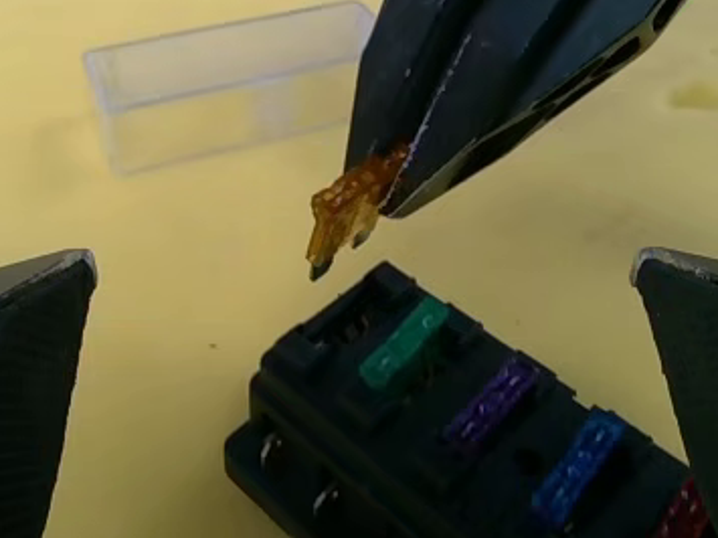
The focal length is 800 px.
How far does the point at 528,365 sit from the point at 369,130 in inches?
2.03

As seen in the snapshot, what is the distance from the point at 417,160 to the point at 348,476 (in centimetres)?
5.6

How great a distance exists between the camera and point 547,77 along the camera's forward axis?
0.093 metres

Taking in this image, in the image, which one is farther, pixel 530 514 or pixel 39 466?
pixel 530 514

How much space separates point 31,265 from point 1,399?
0.023 metres

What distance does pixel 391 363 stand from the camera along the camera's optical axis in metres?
0.132

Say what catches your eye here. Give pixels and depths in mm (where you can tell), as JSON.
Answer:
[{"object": "clear cover", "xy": [227, 85]}, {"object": "black fuse box", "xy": [514, 530], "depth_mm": 118}]

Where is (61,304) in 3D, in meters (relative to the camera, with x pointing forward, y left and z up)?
(0.087, 0.033, -0.004)

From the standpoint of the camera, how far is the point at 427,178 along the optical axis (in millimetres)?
102

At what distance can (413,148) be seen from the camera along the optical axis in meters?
0.101

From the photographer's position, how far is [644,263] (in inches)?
4.10

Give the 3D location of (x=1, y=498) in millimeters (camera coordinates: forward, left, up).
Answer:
(71, 32, -21)

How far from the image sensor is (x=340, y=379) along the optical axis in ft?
0.447

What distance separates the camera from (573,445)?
0.410ft

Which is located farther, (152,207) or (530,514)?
(152,207)

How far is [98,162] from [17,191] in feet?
0.076

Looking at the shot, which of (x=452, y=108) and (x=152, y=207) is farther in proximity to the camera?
(x=152, y=207)

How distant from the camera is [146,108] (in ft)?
0.746
